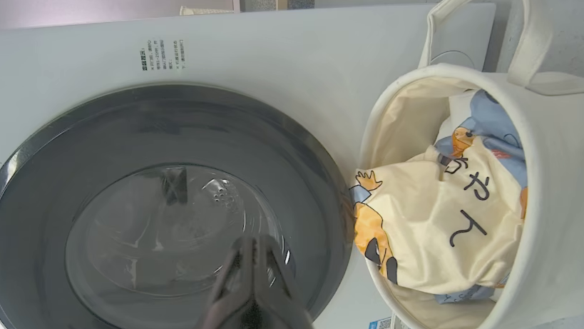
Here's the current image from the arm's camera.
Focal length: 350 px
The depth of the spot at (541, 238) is 11 inches.
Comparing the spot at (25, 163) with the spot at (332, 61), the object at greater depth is the spot at (332, 61).
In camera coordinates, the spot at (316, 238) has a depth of 19 inches.
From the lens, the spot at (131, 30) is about 14 inches away.
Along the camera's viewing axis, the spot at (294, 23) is 16 inches out.
